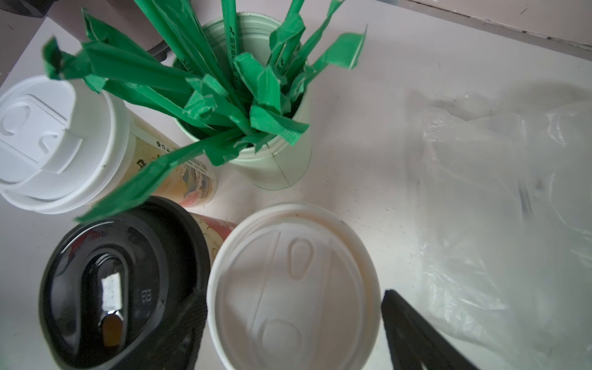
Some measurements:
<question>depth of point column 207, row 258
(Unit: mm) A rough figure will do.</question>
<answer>116</answer>
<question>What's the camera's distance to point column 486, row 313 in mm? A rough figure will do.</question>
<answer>242</answer>
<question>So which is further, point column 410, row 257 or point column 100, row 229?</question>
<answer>point column 410, row 257</answer>
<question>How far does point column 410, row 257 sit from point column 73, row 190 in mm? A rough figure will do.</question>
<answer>323</answer>
